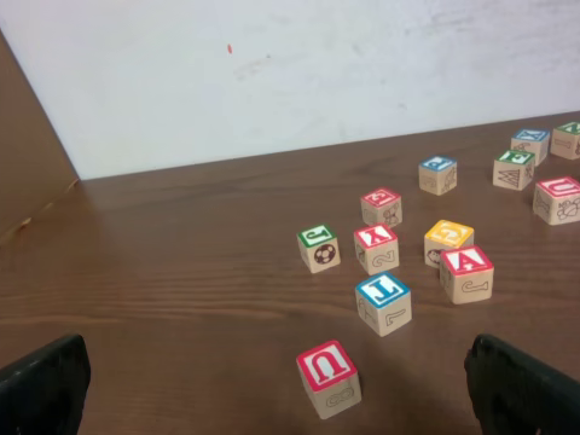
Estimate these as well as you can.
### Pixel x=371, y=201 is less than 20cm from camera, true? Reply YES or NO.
NO

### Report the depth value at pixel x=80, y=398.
9.0cm

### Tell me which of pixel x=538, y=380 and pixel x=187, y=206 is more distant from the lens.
pixel x=187, y=206

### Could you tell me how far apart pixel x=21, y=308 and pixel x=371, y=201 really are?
39.3cm

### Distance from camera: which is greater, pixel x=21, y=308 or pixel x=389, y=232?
pixel x=21, y=308

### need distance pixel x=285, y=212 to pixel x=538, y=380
40.7cm

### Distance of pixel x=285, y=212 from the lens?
47.4cm

